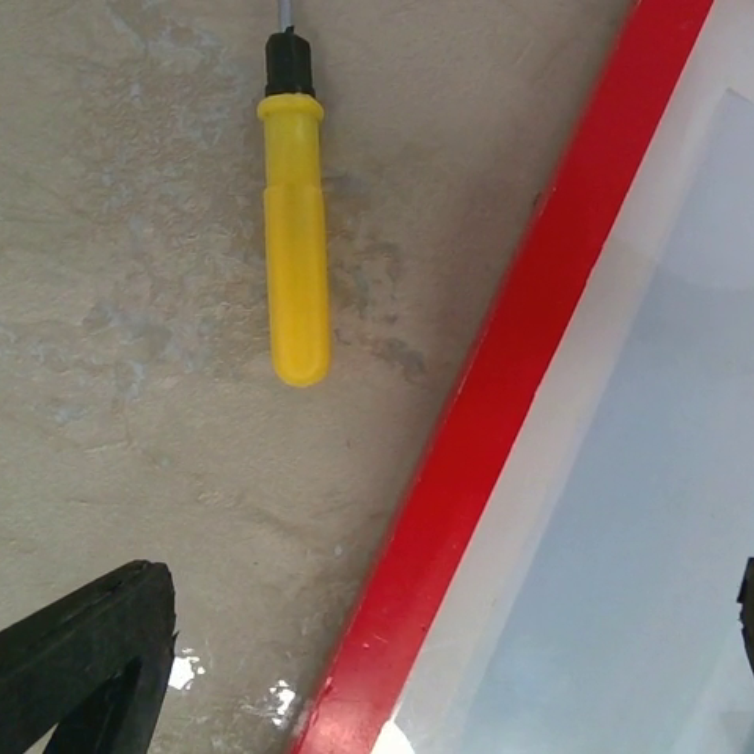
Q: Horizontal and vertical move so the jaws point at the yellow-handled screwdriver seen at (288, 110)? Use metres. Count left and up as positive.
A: 0.047, 0.066
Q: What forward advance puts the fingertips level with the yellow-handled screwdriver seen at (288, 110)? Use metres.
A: 0.114
